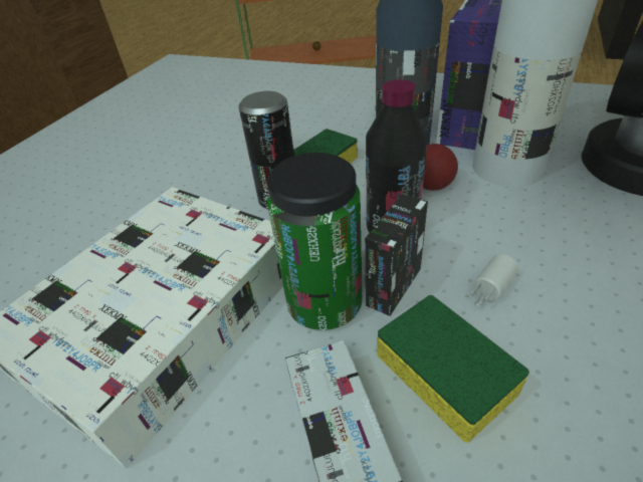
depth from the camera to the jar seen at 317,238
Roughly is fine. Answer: 33cm.
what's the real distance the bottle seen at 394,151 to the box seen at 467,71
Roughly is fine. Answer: 22cm.
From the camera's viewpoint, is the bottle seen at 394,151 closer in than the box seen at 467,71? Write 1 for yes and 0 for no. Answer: 1
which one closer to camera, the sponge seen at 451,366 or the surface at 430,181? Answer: The sponge seen at 451,366.
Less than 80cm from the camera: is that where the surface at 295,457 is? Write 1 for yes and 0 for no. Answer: 1
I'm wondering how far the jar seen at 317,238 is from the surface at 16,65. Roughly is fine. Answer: 111cm.
